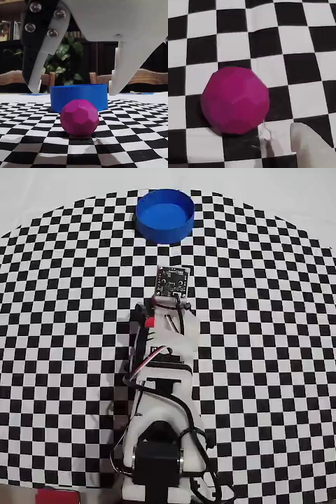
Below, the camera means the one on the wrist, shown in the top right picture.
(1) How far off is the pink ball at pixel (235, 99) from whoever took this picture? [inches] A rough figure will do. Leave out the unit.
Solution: 5
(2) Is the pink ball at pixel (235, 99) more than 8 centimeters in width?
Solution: nope
